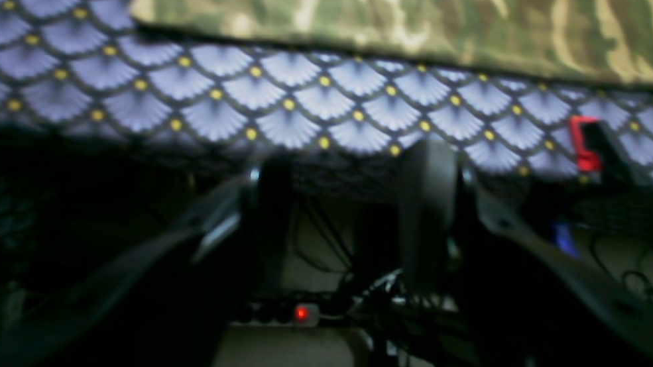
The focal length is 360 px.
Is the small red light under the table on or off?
The small red light is on.
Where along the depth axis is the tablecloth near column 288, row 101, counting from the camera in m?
0.204
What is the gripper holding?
Nothing
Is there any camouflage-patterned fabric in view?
Yes, there is camouflage-patterned fabric at the top of the view.
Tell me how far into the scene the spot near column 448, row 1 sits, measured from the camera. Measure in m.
0.230
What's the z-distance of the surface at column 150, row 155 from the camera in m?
0.200
